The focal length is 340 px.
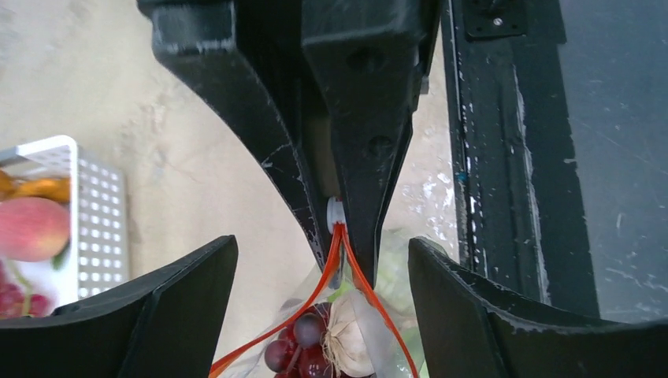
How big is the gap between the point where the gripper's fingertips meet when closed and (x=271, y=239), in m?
0.244

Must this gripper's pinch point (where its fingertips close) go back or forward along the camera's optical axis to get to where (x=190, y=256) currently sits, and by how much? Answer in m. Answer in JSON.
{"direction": "back", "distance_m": 0.030}

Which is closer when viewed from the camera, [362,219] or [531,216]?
[362,219]

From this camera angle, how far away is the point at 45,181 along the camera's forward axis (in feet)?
1.251

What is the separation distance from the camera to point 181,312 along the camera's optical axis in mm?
96

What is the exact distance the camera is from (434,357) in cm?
10.8

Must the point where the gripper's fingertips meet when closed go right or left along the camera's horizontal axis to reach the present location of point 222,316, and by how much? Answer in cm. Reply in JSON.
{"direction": "left", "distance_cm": 3.7}

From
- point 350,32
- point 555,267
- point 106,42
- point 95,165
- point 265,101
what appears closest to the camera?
point 350,32

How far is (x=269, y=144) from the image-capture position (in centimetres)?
10.2

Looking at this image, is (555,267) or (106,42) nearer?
(555,267)

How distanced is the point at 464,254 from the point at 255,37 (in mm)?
330

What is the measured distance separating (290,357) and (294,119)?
141 mm

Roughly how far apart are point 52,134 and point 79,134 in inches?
1.64

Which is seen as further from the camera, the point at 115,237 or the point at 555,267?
the point at 115,237

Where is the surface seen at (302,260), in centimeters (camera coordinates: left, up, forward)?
(3.9, -7.6, 37.1)

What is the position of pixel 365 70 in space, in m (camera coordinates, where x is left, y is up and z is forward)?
(-0.006, 0.026, 0.074)

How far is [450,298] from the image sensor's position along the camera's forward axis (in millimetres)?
93

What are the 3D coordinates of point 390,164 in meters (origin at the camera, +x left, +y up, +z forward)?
(-0.016, 0.008, 0.103)

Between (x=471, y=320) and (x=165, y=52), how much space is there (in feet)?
0.299

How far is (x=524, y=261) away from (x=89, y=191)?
1.487ft

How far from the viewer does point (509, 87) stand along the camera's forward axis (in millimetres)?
388

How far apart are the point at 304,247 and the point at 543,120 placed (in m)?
0.299

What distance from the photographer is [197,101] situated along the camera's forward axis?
0.439 meters

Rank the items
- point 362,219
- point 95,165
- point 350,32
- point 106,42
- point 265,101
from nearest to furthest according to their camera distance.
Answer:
point 350,32 < point 265,101 < point 362,219 < point 95,165 < point 106,42

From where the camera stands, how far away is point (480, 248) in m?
0.351

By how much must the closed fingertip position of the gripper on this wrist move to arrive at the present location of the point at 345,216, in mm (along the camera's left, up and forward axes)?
(-10, 15, -26)

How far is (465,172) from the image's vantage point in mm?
374
